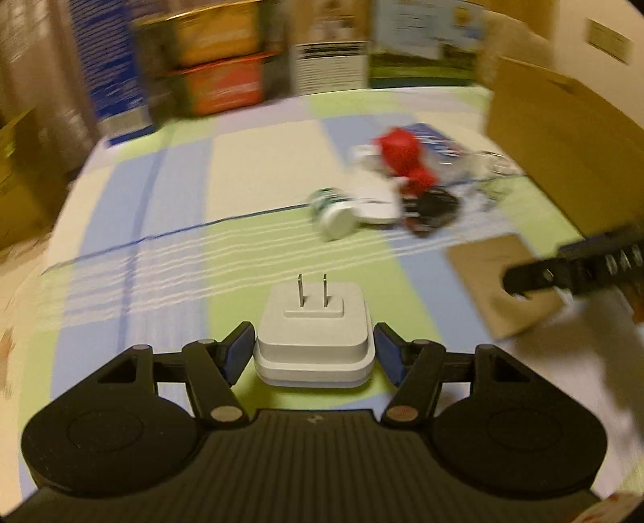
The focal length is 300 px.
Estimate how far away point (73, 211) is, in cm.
27.4
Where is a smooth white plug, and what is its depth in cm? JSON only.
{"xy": [313, 342], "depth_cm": 13.2}
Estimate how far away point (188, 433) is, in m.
0.051
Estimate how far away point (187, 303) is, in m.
0.201
